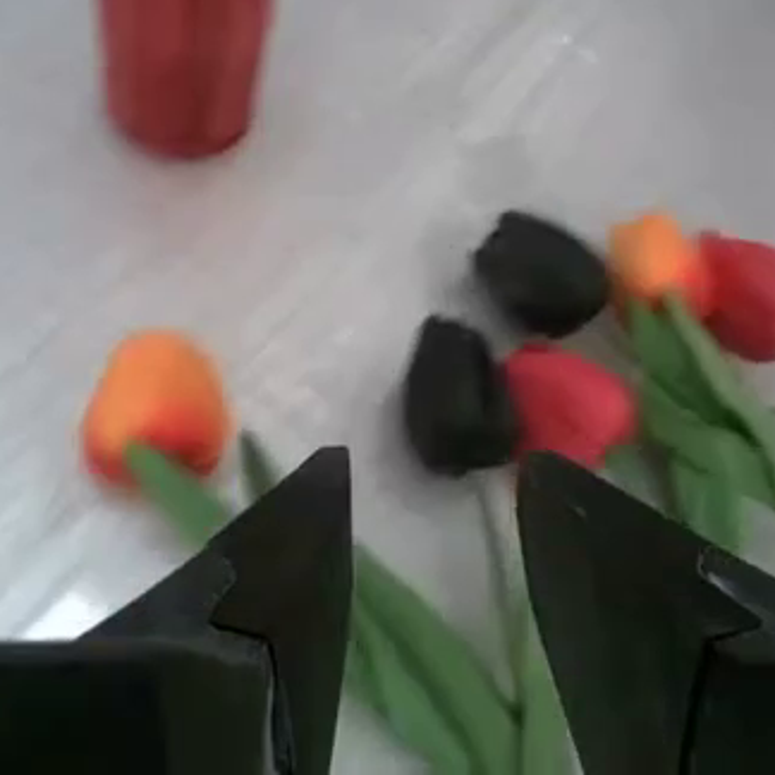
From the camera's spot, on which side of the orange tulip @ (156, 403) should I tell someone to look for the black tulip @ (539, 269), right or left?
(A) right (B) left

(A) right

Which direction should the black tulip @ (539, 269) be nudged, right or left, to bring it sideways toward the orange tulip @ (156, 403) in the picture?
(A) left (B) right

(A) left

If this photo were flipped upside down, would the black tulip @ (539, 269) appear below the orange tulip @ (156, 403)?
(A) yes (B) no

(A) yes

